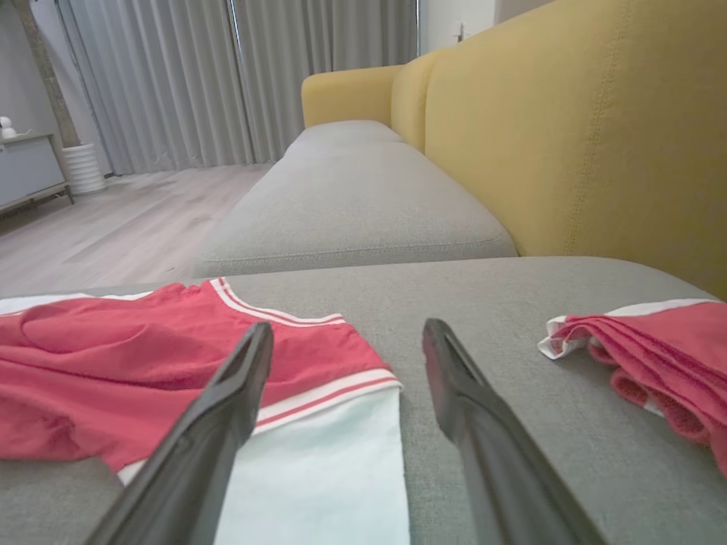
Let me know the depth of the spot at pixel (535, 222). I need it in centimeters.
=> 60.9 cm.
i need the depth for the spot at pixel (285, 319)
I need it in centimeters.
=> 31.1 cm.
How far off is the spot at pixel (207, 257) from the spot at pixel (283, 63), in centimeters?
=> 320.7 cm.
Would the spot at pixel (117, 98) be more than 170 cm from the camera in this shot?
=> Yes.
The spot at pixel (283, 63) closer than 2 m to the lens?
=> No.
